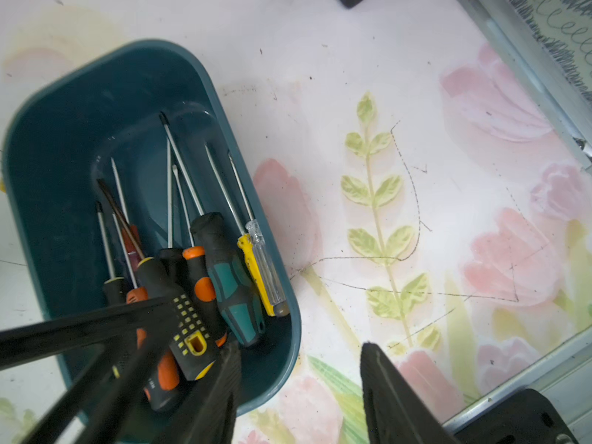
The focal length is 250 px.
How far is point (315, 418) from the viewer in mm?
217

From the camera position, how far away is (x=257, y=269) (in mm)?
204

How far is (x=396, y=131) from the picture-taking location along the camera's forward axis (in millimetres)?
225

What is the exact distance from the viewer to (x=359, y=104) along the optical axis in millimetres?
229

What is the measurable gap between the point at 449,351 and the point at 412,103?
206 mm

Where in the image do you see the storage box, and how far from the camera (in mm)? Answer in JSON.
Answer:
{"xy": [61, 153], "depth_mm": 217}

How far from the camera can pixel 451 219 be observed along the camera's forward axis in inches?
8.54

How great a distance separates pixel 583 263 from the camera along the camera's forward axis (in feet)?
0.680

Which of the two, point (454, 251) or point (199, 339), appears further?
point (454, 251)

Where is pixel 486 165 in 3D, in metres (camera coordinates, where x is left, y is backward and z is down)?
(-0.168, -0.217, -0.047)

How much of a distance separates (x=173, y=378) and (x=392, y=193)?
22.0 cm

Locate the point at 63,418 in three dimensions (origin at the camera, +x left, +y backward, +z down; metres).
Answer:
(0.076, -0.082, 0.060)

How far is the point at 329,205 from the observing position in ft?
0.741

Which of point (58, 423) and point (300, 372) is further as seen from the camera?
point (300, 372)

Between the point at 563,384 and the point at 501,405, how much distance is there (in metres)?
0.052

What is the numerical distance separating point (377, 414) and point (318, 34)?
0.896 ft

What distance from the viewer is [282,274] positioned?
160 millimetres

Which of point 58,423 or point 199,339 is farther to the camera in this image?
point 199,339
